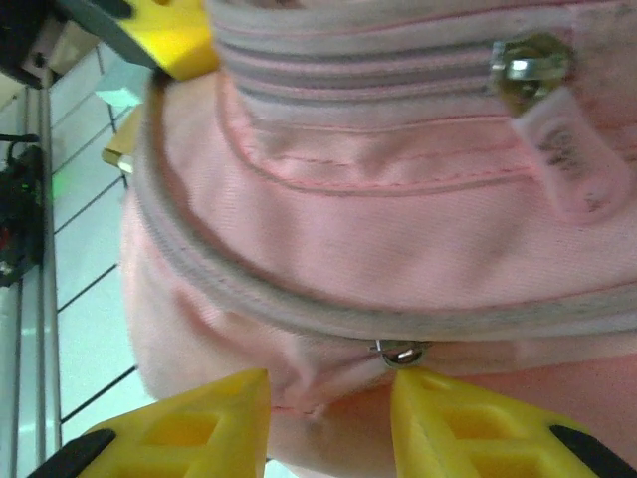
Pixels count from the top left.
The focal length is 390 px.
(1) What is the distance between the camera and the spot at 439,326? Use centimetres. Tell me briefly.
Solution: From where the picture was taken, the spot at 439,326 is about 7 centimetres away.
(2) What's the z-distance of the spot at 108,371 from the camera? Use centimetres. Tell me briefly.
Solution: Measured from the camera, the spot at 108,371 is 28 centimetres away.
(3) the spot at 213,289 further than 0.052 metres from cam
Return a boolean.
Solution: true
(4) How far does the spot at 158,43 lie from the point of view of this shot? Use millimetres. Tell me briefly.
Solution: Looking through the camera, the spot at 158,43 is about 116 millimetres away.
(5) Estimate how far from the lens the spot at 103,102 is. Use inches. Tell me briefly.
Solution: From the lens, the spot at 103,102 is about 19 inches away.
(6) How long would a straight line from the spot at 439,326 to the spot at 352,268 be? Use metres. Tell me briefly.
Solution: Going straight from the spot at 439,326 to the spot at 352,268 covers 0.02 metres.
